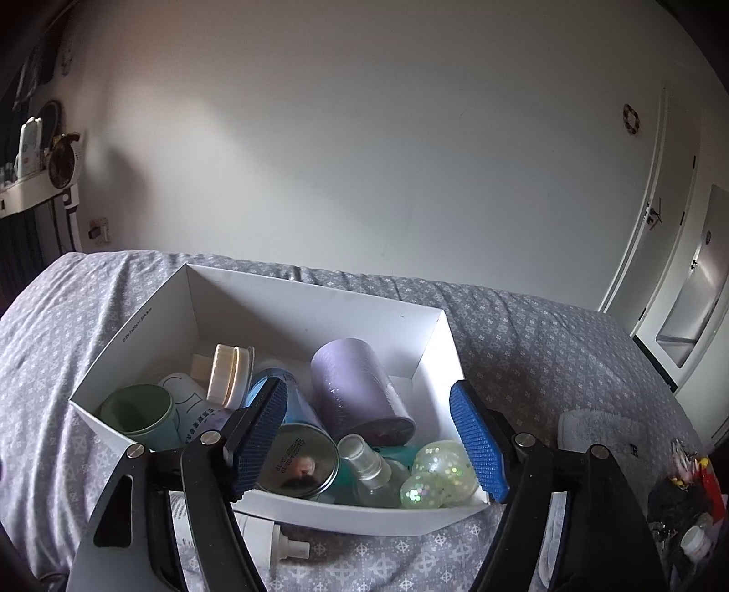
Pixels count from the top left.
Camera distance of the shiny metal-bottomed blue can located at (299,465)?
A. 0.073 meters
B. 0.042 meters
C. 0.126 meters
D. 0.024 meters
C

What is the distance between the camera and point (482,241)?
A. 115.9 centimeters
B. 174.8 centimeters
A

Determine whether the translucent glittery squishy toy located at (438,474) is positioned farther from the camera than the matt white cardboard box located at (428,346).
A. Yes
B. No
B

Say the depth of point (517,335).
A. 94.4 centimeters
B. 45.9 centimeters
B

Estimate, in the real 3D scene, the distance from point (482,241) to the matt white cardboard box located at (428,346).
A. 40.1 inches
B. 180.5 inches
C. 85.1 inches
A

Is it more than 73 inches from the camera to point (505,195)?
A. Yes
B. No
B

